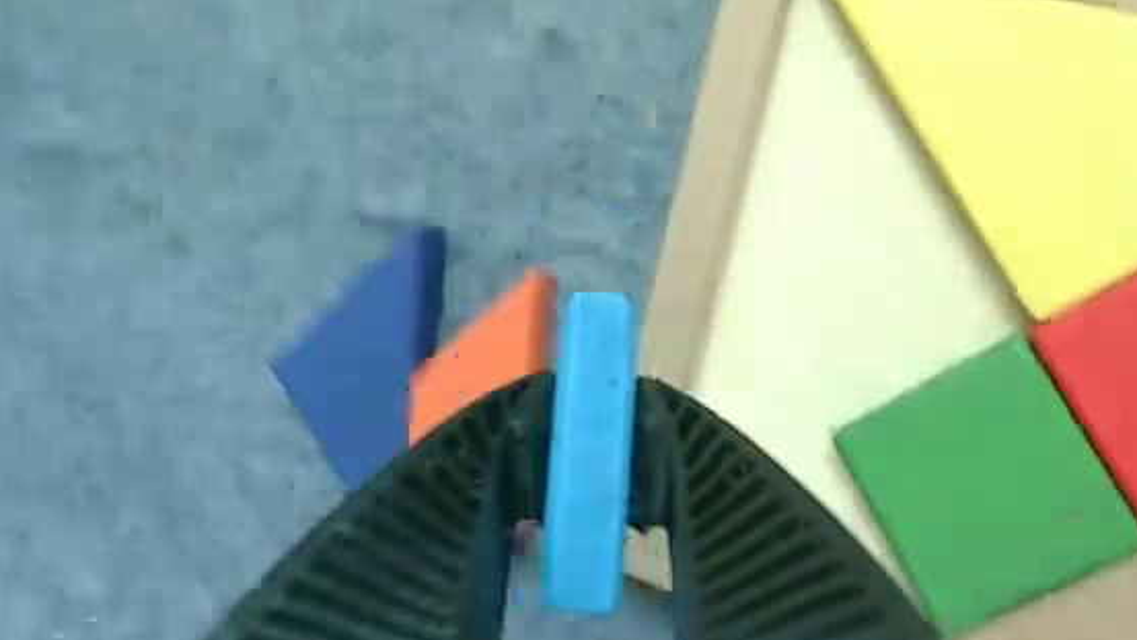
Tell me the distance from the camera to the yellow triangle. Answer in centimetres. 14.7
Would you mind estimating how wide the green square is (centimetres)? 3.5
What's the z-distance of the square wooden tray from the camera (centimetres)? 16.7
